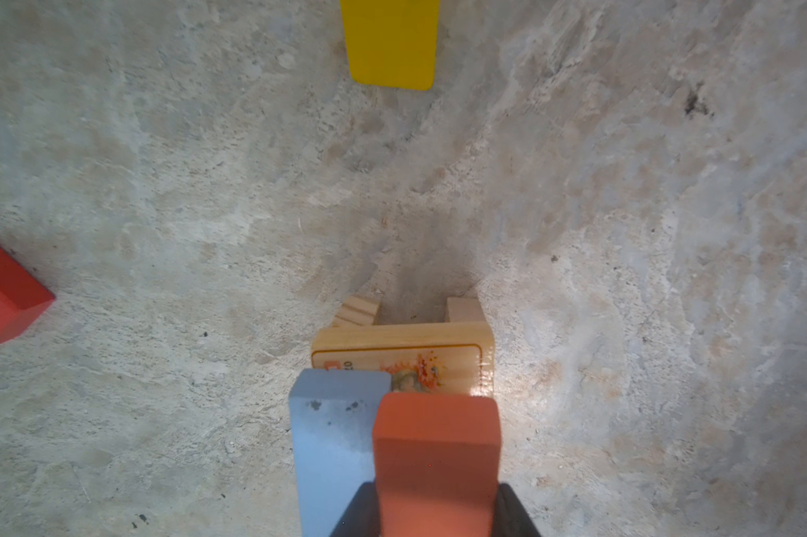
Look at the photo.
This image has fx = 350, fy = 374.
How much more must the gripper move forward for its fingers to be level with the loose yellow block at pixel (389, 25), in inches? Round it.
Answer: Around 3 inches.
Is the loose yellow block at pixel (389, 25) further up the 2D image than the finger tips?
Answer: Yes.
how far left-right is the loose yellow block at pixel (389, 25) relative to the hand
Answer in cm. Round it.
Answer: 1 centimetre to the left.
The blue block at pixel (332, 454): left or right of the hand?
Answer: Left.
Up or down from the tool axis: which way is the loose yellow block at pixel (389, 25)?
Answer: The gripper should go up.
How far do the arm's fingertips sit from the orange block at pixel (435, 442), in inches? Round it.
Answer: Around 1 inch.
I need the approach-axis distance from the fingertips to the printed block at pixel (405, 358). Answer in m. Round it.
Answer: Around 0.03 metres.
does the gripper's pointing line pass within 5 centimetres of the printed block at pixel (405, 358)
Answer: Yes.
